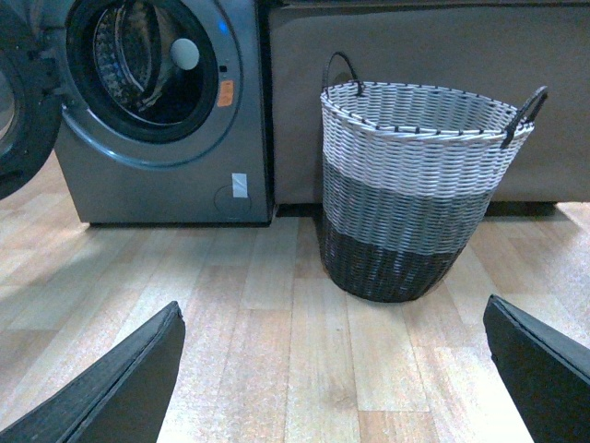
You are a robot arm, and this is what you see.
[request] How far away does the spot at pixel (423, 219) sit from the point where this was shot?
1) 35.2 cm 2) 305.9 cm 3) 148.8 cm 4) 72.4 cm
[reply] 4
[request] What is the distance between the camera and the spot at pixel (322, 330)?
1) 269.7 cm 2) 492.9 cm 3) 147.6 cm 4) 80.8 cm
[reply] 4
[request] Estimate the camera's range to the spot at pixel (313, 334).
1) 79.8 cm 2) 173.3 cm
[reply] 1
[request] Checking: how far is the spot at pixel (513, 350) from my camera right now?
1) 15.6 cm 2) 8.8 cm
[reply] 2
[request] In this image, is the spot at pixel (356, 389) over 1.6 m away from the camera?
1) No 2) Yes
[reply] 1
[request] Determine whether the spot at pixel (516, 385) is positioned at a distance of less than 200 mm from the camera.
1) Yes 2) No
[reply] 1
